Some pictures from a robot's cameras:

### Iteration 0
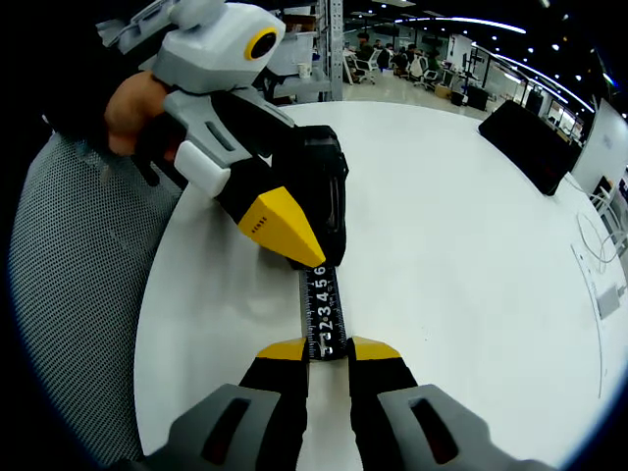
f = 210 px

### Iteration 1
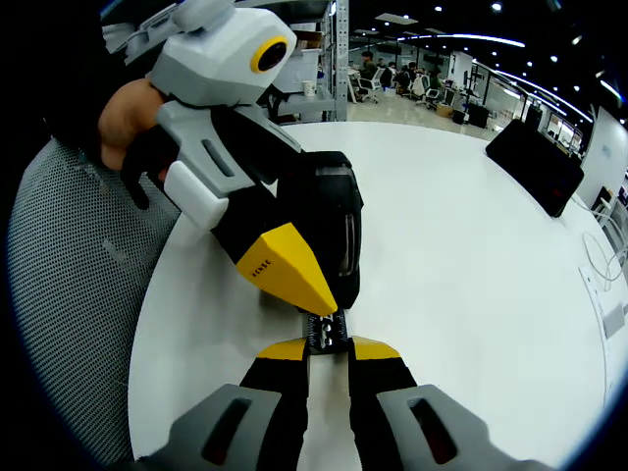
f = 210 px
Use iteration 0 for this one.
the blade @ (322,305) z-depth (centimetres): 12.6
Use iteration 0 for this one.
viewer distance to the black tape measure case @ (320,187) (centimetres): 11.7
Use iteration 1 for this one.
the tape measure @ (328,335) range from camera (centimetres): 11.5
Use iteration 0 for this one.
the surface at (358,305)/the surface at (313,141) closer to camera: surface at (313,141)
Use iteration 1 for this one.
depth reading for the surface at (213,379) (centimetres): 10.3
